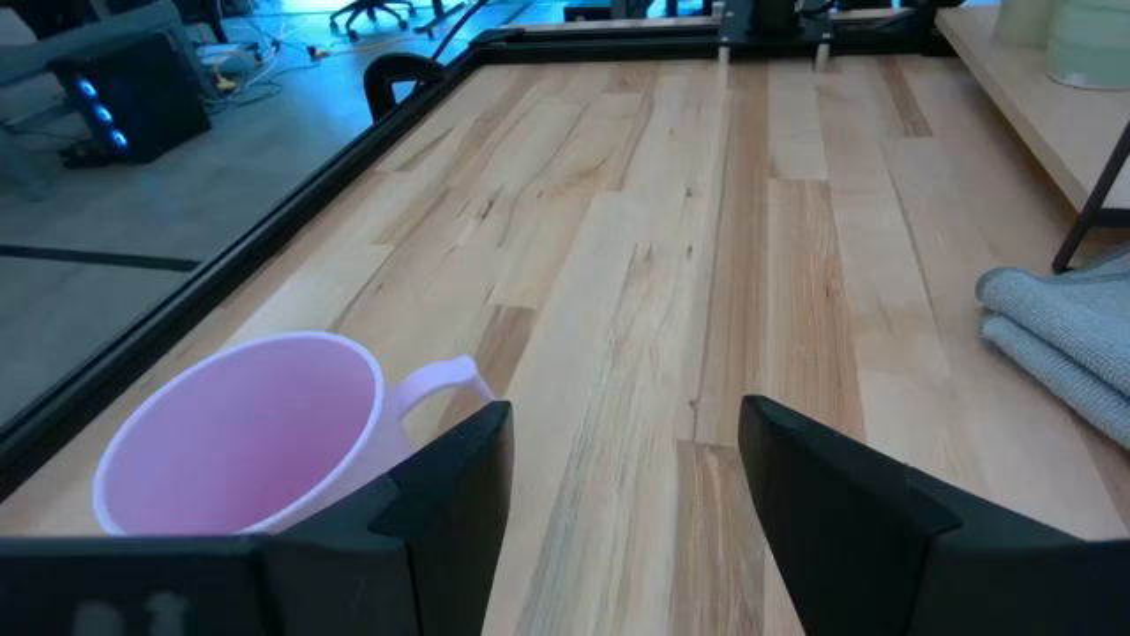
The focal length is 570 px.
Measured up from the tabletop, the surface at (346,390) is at 7.5 cm.
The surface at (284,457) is 4.7 cm above the tabletop.
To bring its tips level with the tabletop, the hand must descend 13.5 cm.
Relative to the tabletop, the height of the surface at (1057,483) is 0.0 cm.
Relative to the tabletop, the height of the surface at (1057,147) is 4.7 cm.
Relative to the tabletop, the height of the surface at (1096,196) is 5.0 cm.
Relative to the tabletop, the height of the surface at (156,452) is 8.3 cm.
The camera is 22.2 cm above the tabletop.
